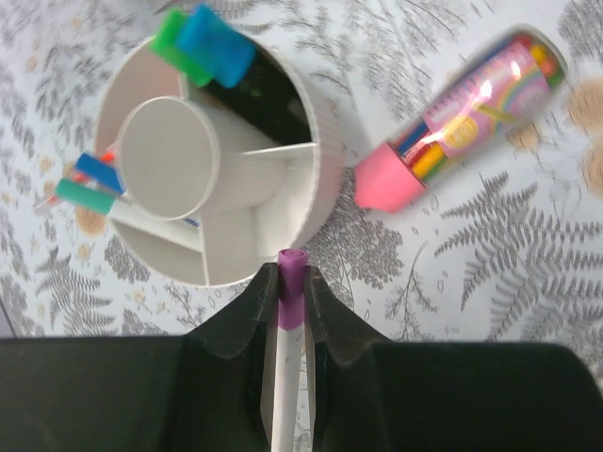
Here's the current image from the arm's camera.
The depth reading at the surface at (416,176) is 22 centimetres.
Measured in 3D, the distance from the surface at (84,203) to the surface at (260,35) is 18 centimetres.
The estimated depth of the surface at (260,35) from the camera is 28 centimetres.
